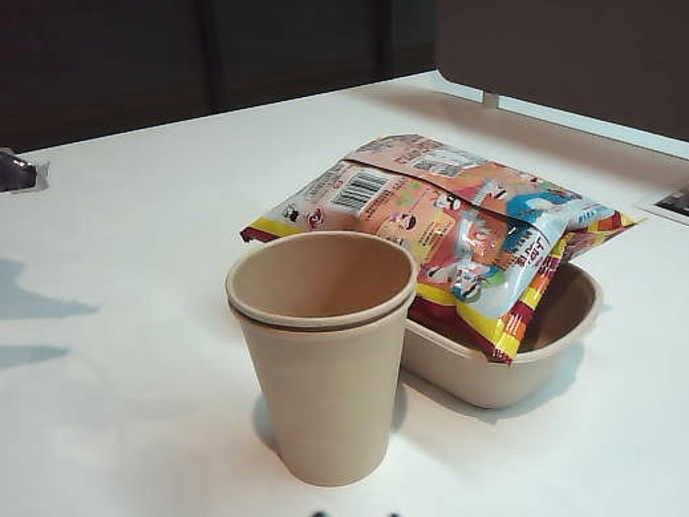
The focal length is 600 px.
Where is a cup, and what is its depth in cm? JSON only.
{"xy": [323, 298], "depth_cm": 29.0}
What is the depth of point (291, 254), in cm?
27.5
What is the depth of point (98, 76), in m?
2.69
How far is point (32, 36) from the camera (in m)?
2.47
